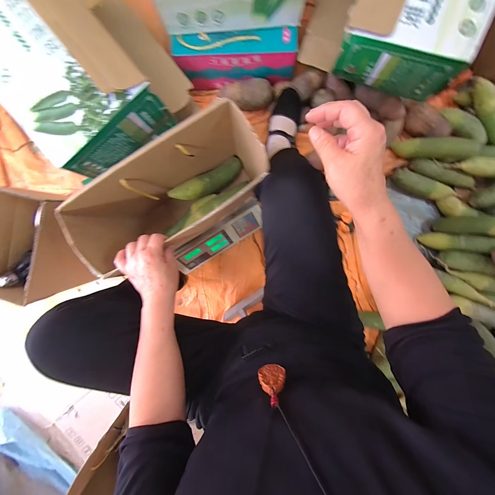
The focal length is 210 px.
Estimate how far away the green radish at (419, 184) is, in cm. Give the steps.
Opposite edges: (395, 170), (454, 195)
True span ≈ 20.3 cm
Span in pixels = √((454 − 395)² + (195 − 170)²) = 64 px
Depth = focal length × true span / span in pixels = 210 × 20.3 / 64 = 66.6 cm
